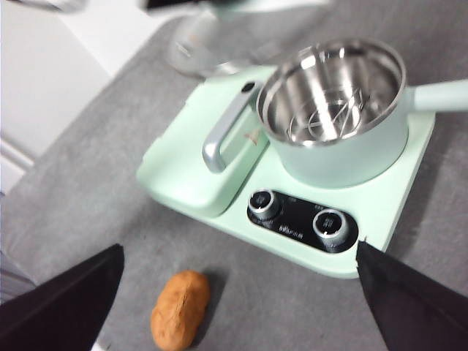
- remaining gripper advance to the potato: 196 mm
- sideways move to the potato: 69 mm left
